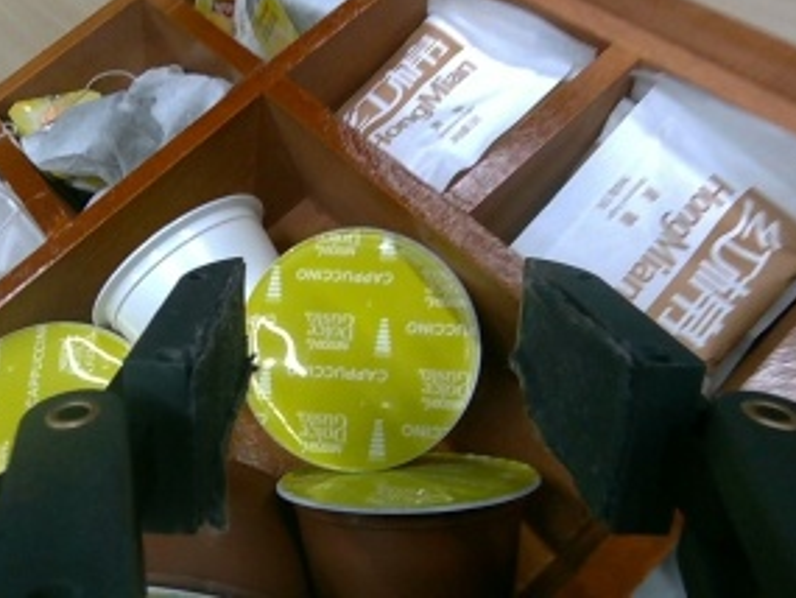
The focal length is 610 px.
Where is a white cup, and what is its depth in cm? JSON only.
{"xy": [219, 233], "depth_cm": 14.4}
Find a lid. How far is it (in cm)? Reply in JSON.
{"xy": [364, 331], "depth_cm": 13.0}
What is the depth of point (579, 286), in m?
0.084
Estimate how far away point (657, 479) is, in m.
0.069
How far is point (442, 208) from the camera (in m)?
0.128
